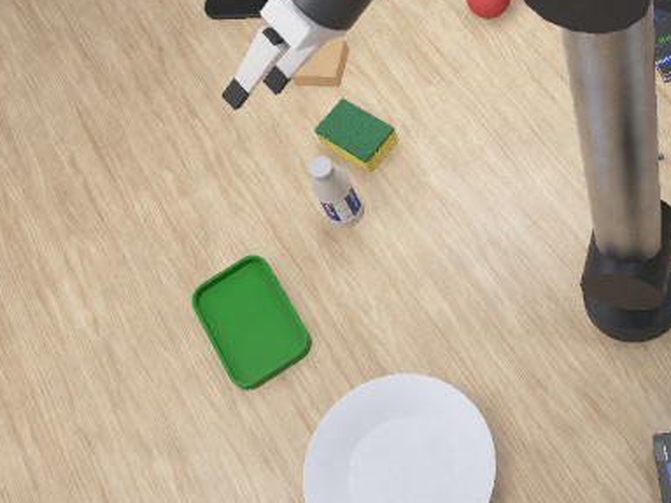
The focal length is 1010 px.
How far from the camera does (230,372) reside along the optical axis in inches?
50.82

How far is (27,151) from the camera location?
1.577m

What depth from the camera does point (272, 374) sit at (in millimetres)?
1279

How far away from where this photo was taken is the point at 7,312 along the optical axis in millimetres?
1451

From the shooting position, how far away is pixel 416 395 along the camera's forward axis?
1206mm

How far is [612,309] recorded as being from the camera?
115.7 cm

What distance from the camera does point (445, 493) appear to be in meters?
1.153

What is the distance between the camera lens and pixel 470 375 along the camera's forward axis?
1.211 meters
